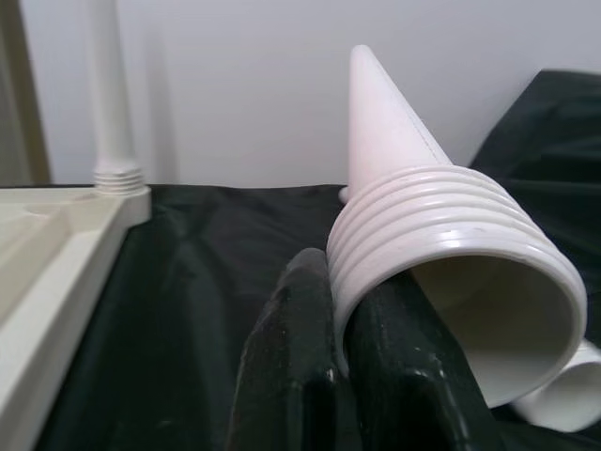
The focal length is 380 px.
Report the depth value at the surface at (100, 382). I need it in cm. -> About 21.5 cm.
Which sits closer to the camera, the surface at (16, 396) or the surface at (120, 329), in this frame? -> The surface at (16, 396).
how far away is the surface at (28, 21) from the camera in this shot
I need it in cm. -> About 49.5 cm.
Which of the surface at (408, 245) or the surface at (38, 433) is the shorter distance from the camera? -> The surface at (408, 245).
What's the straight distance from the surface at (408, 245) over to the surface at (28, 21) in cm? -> About 63.1 cm.
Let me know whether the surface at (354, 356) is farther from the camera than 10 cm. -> No.
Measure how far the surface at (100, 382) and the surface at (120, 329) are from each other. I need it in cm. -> About 5.3 cm.
